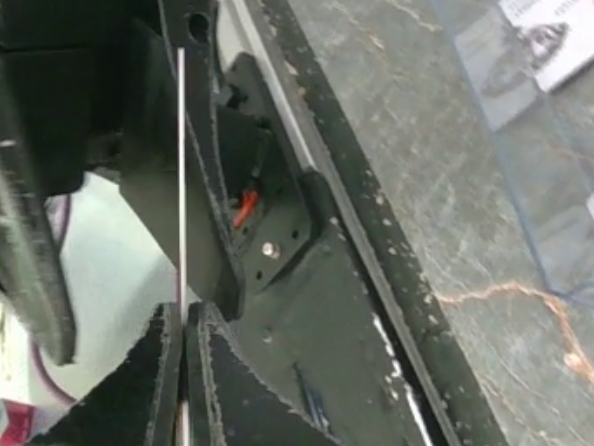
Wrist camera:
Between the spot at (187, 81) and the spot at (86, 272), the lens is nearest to the spot at (187, 81).
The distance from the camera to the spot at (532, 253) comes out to 342 mm.
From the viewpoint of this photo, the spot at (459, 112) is 399 mm away.
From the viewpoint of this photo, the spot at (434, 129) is 409 mm away.
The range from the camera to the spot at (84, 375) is 686 mm.
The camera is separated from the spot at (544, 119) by 355 mm.
